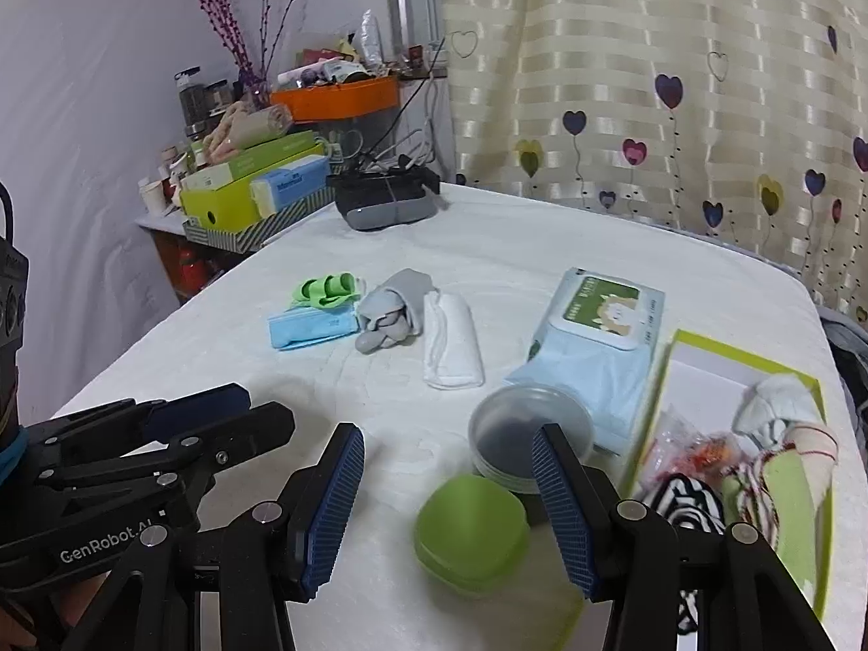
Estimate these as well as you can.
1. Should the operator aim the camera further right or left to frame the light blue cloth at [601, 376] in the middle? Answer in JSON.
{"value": "right"}
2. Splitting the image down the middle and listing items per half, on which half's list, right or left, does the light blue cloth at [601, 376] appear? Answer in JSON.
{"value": "right"}
